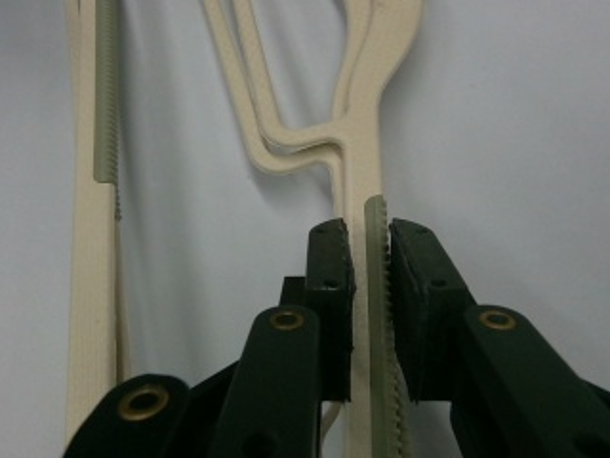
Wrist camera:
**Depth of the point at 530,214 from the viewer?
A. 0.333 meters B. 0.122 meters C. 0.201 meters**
B.

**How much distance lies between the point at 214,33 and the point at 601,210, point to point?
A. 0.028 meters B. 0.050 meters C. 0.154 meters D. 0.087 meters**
C.

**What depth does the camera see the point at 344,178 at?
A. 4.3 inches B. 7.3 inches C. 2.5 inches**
A.

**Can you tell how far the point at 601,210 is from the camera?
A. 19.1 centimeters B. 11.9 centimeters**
B.

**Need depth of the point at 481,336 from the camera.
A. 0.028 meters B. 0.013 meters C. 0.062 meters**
C.

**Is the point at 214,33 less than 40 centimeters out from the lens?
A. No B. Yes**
B.

